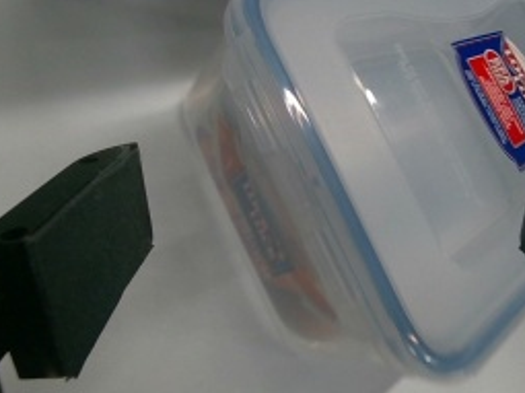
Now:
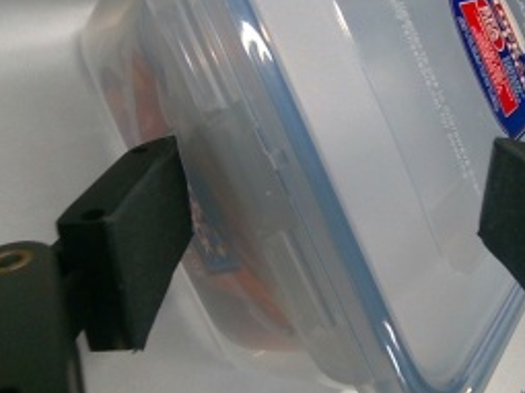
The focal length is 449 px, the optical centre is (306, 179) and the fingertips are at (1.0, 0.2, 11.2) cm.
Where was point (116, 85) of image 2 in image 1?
[207, 138]
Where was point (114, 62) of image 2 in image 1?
[205, 122]
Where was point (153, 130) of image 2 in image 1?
[232, 169]
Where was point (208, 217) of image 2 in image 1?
[272, 229]
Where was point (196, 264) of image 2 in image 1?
[264, 268]
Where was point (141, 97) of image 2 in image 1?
[224, 146]
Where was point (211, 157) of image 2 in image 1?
[270, 185]
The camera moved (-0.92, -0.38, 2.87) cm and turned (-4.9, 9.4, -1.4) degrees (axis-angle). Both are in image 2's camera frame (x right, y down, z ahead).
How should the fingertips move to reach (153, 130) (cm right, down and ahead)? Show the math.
Same point in image 1: (232, 169)
Lens distortion: small
Without the rotation = (232, 169) rotated by (4.9, -9.4, 1.4) degrees = (154, 126)
Parallax in y = 126 − 130 = -4 px, too small to triangulate
Depth by eye ≈ 9.8 cm
Right of the camera = (x − centre x) × depth / focal length = (153 − 306) × 9.8 / 449 = -3.3 cm
Down from the camera = (y − centre y) × depth / focal length = (130 − 179) × 9.8 / 449 = -1.1 cm
Offset = (right, down, depth) − fingertips = (-3.3, -1.1, 9.8) − (1.0, 0.2, 11.2) = (-4.3, -1.3, -1.4) cm
Between the fingers? maybe
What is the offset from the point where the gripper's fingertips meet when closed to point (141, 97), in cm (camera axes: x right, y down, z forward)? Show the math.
Same point in image 1: (224, 146)
Lens distortion: small
Without the rotation = (224, 146) rotated by (4.9, -9.4, 1.4) degrees = (145, 102)
Parallax in y = 102 − 97 = 5 px, too small to triangulate
Depth by eye ≈ 9.8 cm
Right of the camera = (x − centre x) × depth / focal length = (141 − 306) × 9.8 / 449 = -3.6 cm
Down from the camera = (y − centre y) × depth / focal length = (97 − 179) × 9.8 / 449 = -1.8 cm
Offset = (right, down, depth) − fingertips = (-3.6, -1.8, 9.8) − (1.0, 0.2, 11.2) = (-4.6, -2.0, -1.4) cm
Between the fingers? no
